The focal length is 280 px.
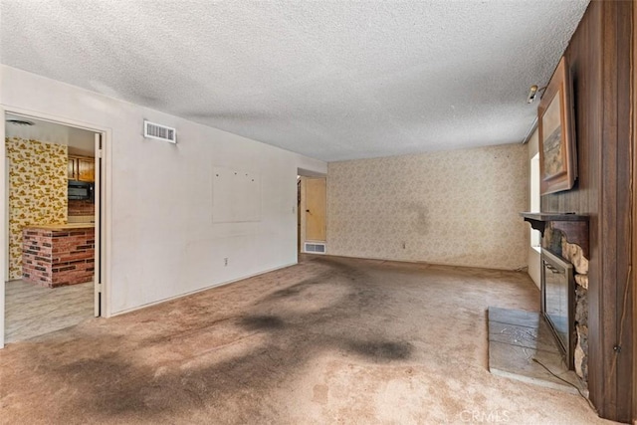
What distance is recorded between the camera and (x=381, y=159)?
269 inches

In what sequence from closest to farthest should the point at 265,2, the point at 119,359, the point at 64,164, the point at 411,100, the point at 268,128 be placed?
1. the point at 265,2
2. the point at 119,359
3. the point at 411,100
4. the point at 268,128
5. the point at 64,164

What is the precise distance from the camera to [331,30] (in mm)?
1967

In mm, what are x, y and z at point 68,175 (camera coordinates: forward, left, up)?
(5574, 4900, 721)

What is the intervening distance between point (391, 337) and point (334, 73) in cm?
247

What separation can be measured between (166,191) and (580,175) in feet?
13.6

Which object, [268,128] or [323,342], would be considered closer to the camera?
[323,342]

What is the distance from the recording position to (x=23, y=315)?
10.4ft

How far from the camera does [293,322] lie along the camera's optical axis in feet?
9.61

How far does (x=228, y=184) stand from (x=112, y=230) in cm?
178

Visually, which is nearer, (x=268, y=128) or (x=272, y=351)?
(x=272, y=351)

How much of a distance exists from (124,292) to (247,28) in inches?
120

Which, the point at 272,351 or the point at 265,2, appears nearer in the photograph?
the point at 265,2

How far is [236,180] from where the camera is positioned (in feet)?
15.5

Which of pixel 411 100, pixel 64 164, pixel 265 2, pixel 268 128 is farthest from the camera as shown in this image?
pixel 64 164

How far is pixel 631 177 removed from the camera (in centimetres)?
151

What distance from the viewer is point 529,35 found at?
2.05m

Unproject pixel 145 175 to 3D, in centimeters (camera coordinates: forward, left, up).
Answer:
(346, 210, 45)

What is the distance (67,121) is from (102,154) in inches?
16.7

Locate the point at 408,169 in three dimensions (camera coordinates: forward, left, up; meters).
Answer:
(6.48, -2.05, 0.97)

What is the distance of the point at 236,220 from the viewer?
4.75 meters

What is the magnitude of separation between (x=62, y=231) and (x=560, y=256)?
20.7ft

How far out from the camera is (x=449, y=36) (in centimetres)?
204
